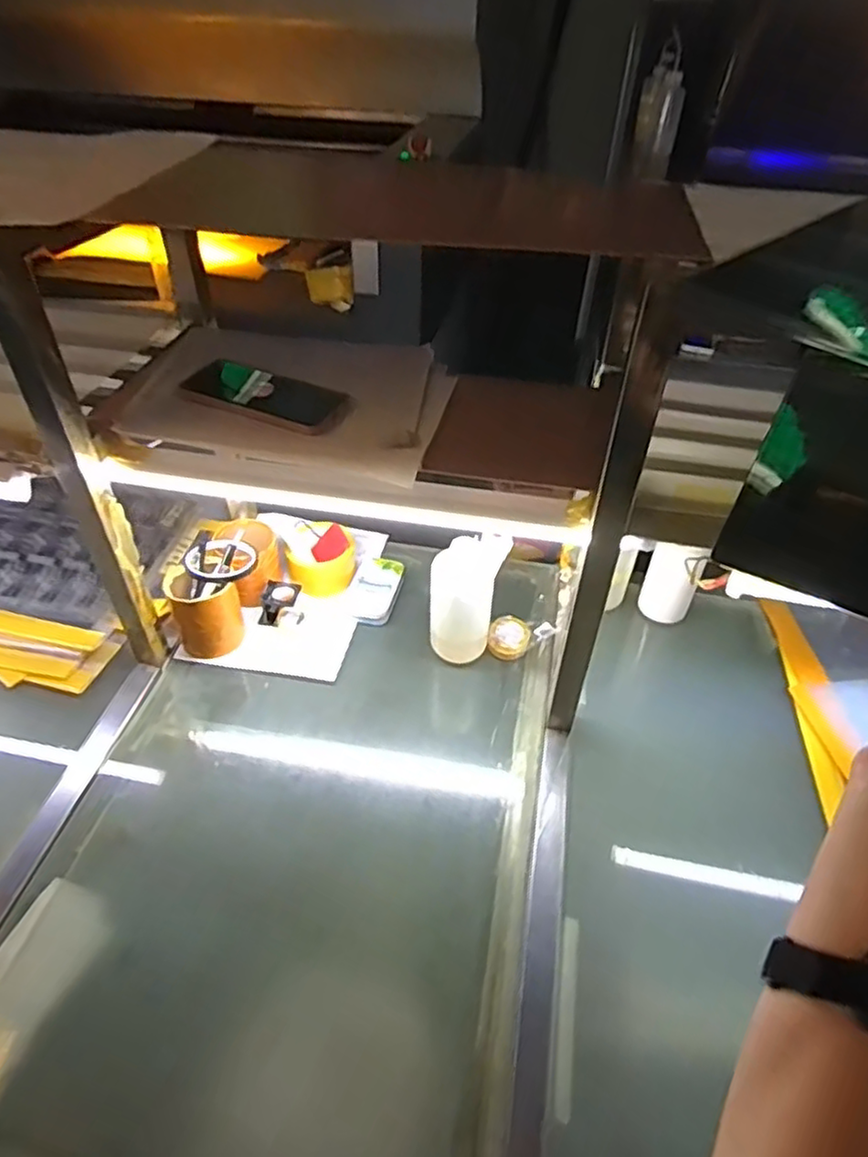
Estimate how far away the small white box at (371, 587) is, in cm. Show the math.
Opposite edges: (384, 558), (362, 624)
True size: about 9.5 cm
Size in the image = sqrt((384 - 362)^2 + (624 - 558)^2) = 70 px
Focal length: about 670 px
Depth = focal length * true size / size in the image = 670 * 9.5 / 70 = 90.9 cm
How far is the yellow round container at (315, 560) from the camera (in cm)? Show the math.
Opposite edges: (320, 521), (320, 598)
True size: about 10.6 cm
Size in the image = 598 - 521 = 77 px
Depth = focal length * true size / size in the image = 670 * 10.6 / 77 = 92.2 cm
